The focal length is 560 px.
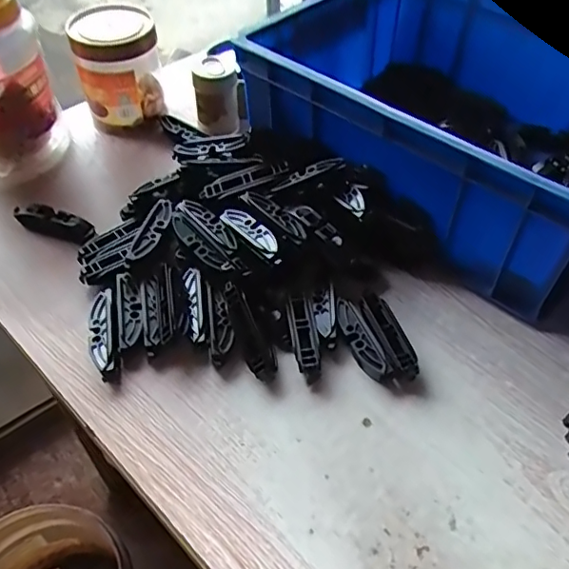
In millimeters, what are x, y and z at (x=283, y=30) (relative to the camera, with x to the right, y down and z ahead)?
(-1, -240, 530)

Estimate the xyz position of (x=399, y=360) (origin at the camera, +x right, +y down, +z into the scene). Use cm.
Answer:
(8.3, 5.5, 40.7)

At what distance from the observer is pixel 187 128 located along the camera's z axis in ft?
1.989

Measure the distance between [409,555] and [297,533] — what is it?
68 millimetres

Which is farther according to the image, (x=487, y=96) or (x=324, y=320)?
(x=487, y=96)

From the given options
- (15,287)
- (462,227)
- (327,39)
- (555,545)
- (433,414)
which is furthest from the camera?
(327,39)

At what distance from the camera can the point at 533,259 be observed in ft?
1.347

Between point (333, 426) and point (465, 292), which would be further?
point (465, 292)

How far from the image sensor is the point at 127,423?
1.291ft

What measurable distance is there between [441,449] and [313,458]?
0.286 feet

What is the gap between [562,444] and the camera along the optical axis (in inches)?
14.91

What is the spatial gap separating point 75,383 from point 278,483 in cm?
16.6

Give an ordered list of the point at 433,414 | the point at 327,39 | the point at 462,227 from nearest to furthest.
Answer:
the point at 433,414
the point at 462,227
the point at 327,39

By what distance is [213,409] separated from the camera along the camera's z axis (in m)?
0.404

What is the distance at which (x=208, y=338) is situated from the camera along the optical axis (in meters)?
0.422

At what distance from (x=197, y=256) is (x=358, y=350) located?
15.0 cm

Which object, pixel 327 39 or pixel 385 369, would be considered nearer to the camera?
pixel 385 369

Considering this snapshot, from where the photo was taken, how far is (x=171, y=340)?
1.366 ft

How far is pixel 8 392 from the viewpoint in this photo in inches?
45.42

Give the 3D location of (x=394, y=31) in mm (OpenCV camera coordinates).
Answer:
(129, -296, 655)

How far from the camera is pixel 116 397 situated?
406 mm

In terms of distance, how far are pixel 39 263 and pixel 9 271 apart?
1.07 inches

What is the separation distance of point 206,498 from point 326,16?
462mm
